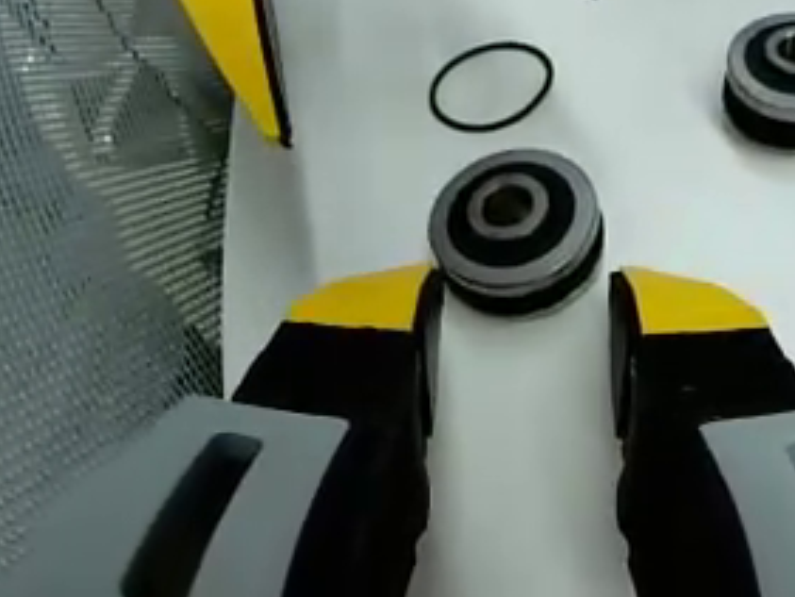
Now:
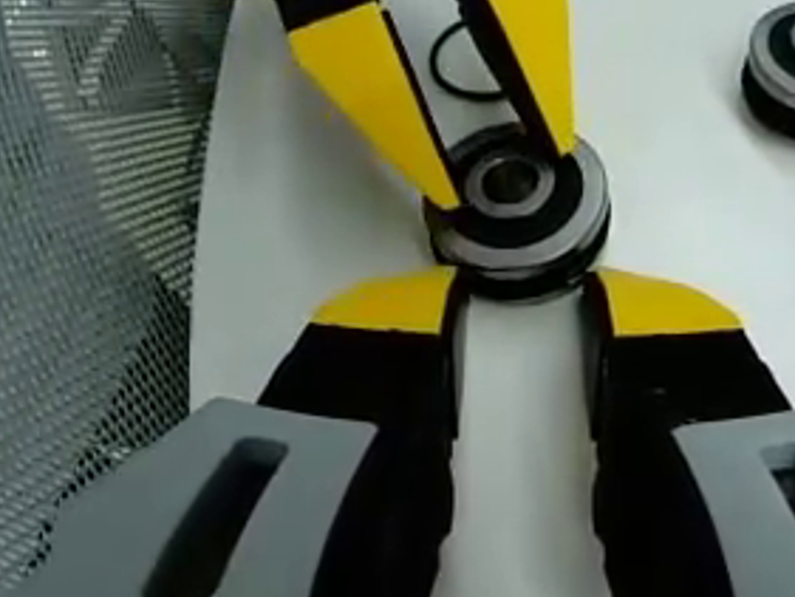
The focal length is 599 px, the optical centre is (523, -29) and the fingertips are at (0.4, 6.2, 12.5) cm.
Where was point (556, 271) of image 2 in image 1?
[556, 285]
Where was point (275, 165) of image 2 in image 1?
[294, 206]
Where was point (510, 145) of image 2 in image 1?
[507, 171]
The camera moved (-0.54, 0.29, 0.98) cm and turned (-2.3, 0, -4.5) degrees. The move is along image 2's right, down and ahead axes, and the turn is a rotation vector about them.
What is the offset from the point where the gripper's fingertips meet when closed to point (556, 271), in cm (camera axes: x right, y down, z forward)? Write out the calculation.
Match in image 1: (556, 285)
Lens distortion: too large to triangulate
Estimated depth ≈ 11.4 cm
Right of the camera ≈ 0.7 cm
Down from the camera ≈ 6.3 cm
From the fingertips = (right, down, depth) - fingertips = (0.7, 6.3, 11.4) - (0.4, 6.2, 12.5) = (0.3, 0.1, -1.1) cm
If I closed now, would that point be between the fingertips? yes
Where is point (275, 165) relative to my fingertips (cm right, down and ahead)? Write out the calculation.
Match in image 1: (294, 206)
Lens distortion: too large to triangulate
Estimated depth ≈ 16.2 cm
Right of the camera ≈ -7.4 cm
Down from the camera ≈ 5.8 cm
From the fingertips = (right, down, depth) - fingertips = (-7.4, 5.8, 16.2) - (0.4, 6.2, 12.5) = (-7.8, -0.4, 3.7) cm
If I closed now, would that point be between the fingertips? no
